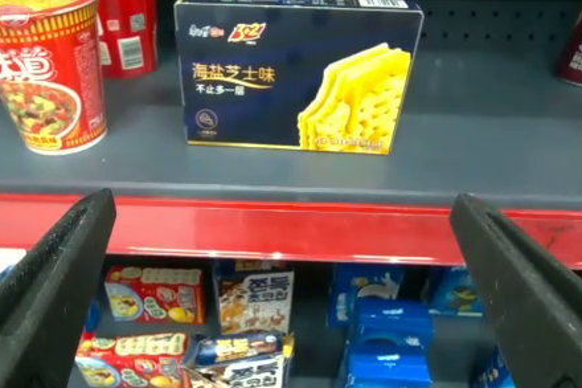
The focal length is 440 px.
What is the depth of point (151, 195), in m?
0.304
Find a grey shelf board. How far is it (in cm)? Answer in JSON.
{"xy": [527, 139], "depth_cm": 36.7}
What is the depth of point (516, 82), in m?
0.453
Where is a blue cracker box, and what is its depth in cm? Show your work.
Position in the image: (294, 58)
Opposite edges: (180, 65), (407, 76)
Size in the image = √((407 - 180)² + (76 - 65)²) = 227 px
True size ≈ 15.6 cm
Depth = focal length · true size / size in the image = 440 · 15.6 / 227 = 30.2 cm
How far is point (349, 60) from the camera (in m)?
0.294
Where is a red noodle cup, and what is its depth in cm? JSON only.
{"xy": [29, 25], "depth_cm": 26.7}
